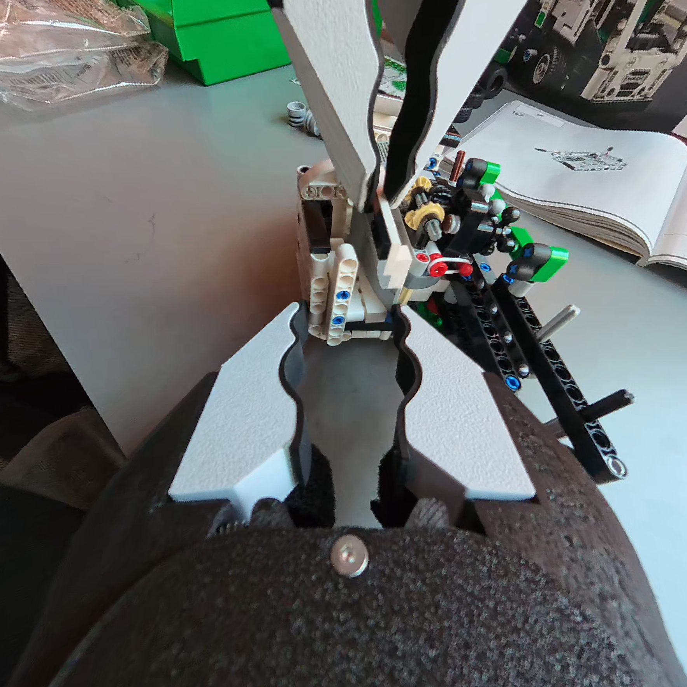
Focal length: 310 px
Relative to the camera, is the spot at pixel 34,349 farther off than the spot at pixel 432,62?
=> Yep
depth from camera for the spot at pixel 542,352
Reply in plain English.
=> The spot at pixel 542,352 sits about 114 mm away.
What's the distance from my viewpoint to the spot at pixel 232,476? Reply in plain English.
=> It's 66 mm away.
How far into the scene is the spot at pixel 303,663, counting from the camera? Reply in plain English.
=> Roughly 40 mm from the viewpoint.
